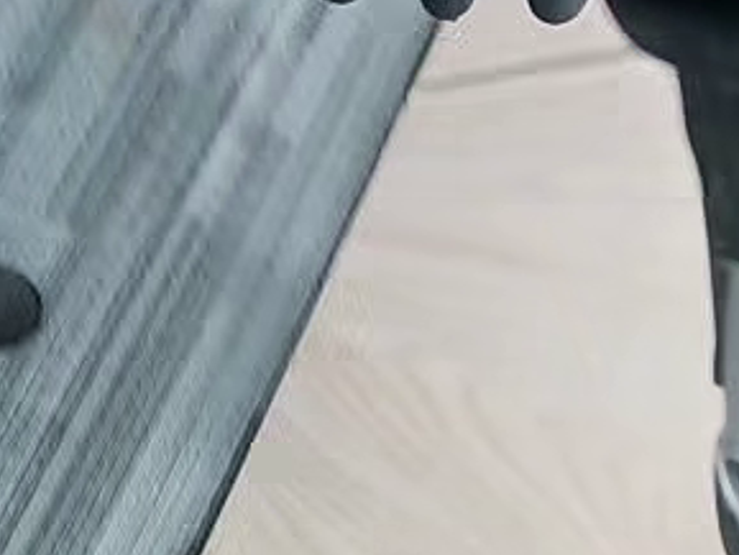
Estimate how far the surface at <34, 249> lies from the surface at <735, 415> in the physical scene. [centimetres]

59cm.

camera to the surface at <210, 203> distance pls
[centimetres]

66cm.

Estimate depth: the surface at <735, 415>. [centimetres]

8cm.

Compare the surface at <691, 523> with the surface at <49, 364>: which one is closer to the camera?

The surface at <691, 523>.

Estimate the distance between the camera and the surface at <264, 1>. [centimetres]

65cm.

